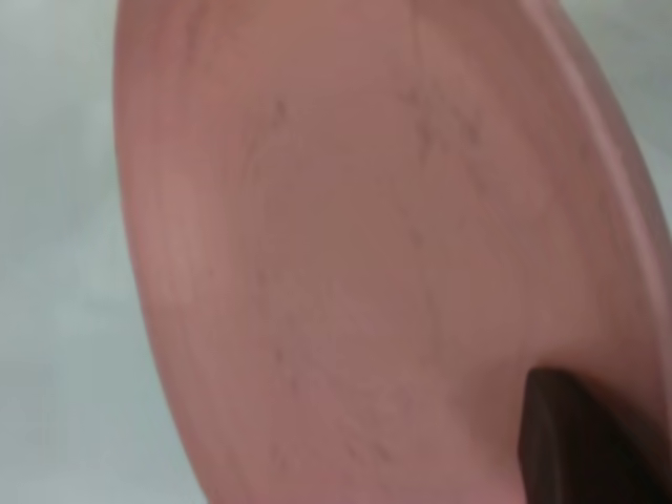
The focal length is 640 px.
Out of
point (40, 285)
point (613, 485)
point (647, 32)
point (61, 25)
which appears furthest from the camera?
point (61, 25)

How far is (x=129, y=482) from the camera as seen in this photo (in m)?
0.28

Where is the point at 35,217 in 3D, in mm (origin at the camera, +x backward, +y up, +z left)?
(-332, 20, 152)

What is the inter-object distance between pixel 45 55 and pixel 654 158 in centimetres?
31.7

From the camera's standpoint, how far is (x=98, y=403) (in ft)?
0.96

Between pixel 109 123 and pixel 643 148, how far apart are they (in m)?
0.26

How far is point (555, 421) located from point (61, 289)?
10.70 inches

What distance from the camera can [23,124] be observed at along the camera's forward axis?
1.155 feet

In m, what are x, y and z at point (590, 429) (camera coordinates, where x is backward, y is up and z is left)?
(-0.100, -0.027, -0.040)

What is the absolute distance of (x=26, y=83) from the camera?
36.0cm

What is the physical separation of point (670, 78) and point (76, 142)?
11.29 inches

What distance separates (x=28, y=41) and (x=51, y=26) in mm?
17

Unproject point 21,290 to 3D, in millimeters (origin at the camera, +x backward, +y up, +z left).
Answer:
(-321, -16, 154)

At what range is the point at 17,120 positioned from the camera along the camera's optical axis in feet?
1.16

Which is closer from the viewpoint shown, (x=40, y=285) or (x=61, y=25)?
(x=40, y=285)

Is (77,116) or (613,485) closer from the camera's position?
(613,485)

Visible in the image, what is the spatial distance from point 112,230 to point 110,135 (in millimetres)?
53

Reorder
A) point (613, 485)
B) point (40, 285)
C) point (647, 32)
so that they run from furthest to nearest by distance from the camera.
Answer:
point (40, 285)
point (647, 32)
point (613, 485)

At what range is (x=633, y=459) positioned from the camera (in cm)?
9.4

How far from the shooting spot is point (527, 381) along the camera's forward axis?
0.12 metres

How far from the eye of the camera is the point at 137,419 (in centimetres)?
28.8

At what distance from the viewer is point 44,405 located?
0.30 meters
